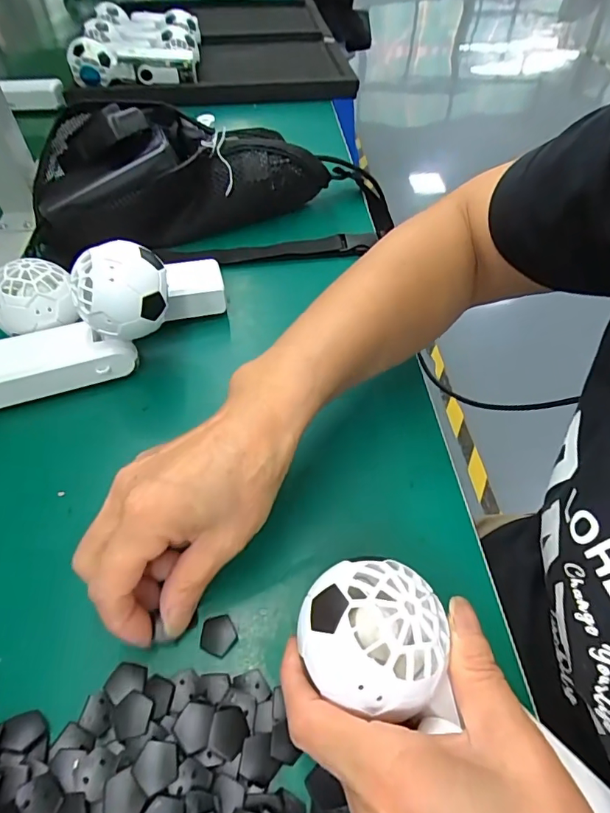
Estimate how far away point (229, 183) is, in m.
0.398
